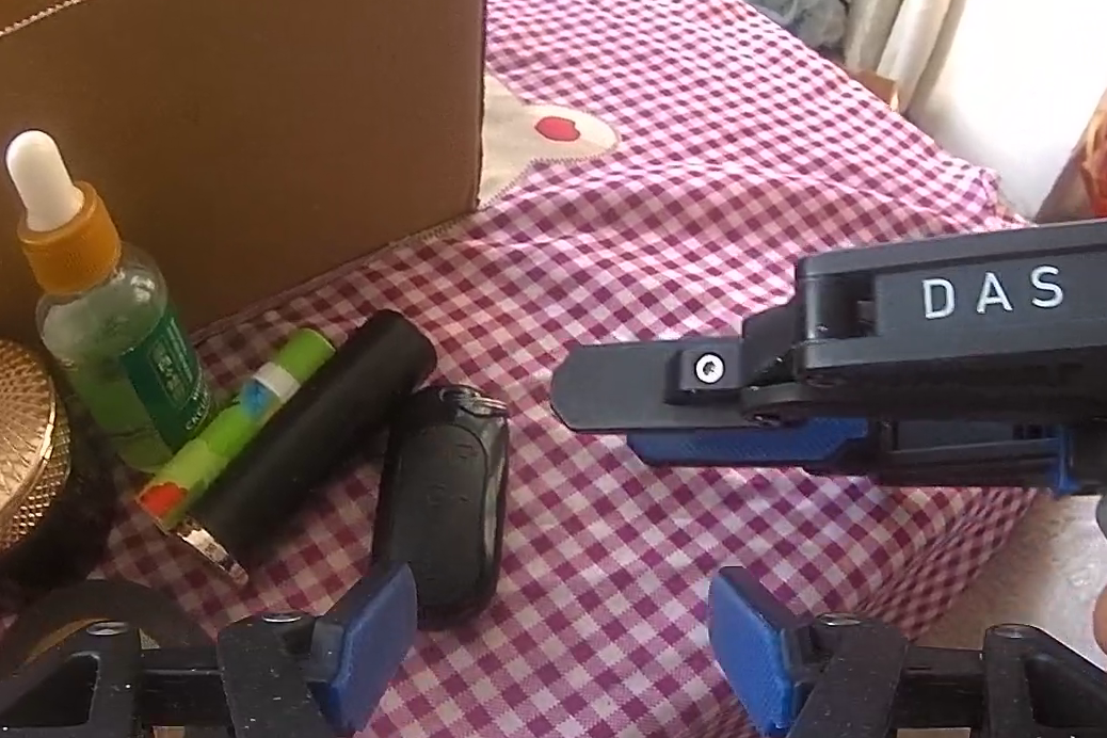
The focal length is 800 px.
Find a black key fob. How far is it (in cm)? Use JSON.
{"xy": [448, 507], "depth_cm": 16.9}
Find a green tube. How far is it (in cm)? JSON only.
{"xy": [229, 427], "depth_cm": 17.7}
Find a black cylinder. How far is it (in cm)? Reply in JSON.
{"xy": [320, 432], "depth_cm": 17.4}
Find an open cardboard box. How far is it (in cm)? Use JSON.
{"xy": [155, 43], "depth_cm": 14.0}
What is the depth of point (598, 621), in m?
0.172
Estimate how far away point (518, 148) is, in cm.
26.5
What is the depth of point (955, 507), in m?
0.195
